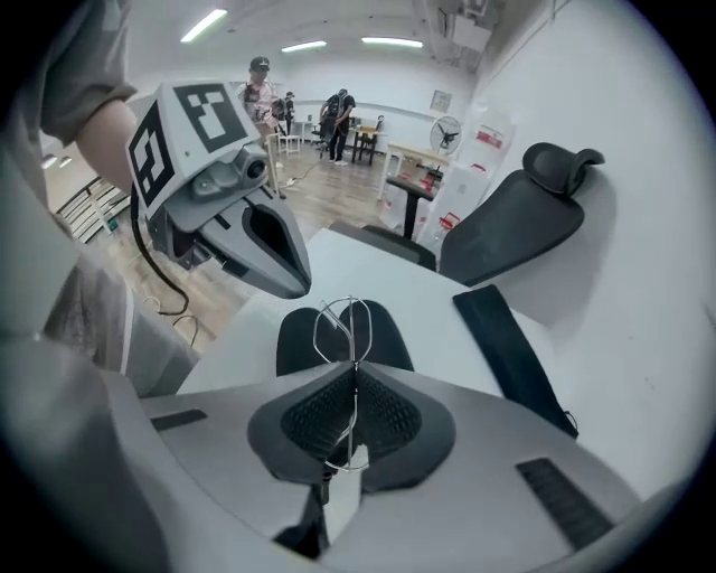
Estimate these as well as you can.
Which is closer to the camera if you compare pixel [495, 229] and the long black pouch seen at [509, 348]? the long black pouch seen at [509, 348]
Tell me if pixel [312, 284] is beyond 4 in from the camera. yes
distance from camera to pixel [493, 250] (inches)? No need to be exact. Approximately 17 in.
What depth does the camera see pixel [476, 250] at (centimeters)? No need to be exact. Its depth is about 54 cm.
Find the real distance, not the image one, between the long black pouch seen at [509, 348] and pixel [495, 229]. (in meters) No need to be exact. Roughly 0.45 m.
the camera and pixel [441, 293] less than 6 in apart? no
